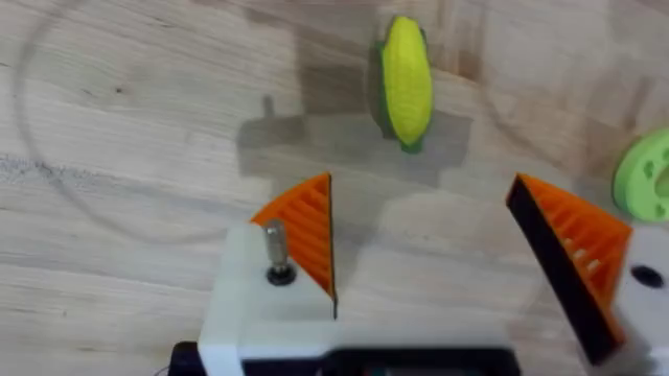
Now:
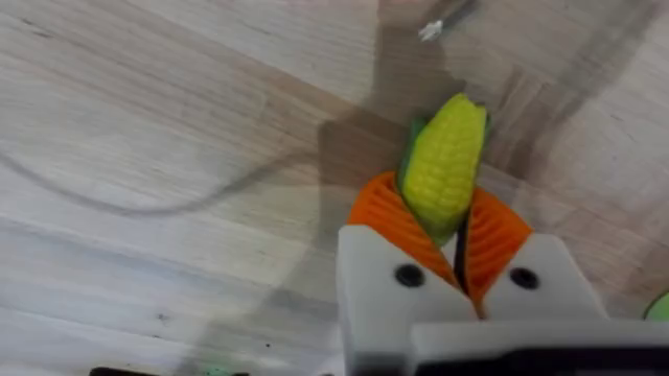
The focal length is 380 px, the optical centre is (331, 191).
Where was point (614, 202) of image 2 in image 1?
[541, 87]
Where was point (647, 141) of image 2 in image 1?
[544, 37]
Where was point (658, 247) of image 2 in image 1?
[588, 120]
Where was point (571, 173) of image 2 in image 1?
[503, 70]
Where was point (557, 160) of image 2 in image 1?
[490, 61]
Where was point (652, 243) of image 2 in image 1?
[583, 118]
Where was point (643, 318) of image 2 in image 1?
[607, 191]
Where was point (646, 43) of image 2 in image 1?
out of view
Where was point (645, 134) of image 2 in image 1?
[540, 32]
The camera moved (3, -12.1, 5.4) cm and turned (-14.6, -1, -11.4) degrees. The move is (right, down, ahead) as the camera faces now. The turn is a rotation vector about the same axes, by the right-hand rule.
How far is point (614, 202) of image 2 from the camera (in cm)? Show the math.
Match in image 1: (541, 87)
Lens distortion: small
With the camera's turn undone = (541, 87) rotated by (14.6, 1, 11.4) degrees = (599, 23)
Parallax in y = 23 - 202 = -179 px
Pixels from centre = 23 - 191 = -168 px
Depth = (focal length * move down - pixels from centre * move ahead) / parallax = (380 * (-12.1) - (-168) * 5.4) / (-179) = (-4598 - (-907.2)) / (-179) = -3690.8 / (-179) = 20.6 cm
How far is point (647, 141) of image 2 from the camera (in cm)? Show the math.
Match in image 1: (544, 37)
Lens distortion: small
With the camera's turn undone = (544, 37) rotated by (14.6, 1, 11.4) degrees = (624, -37)
Parallax in y = -37 - 141 = -178 px
Pixels from centre = -37 - 191 = -228 px
Depth = (focal length * move down - pixels from centre * move ahead) / parallax = (380 * (-12.1) - (-228) * 5.4) / (-178) = (-4598 - (-1231.2)) / (-178) = -3366.8 / (-178) = 18.9 cm
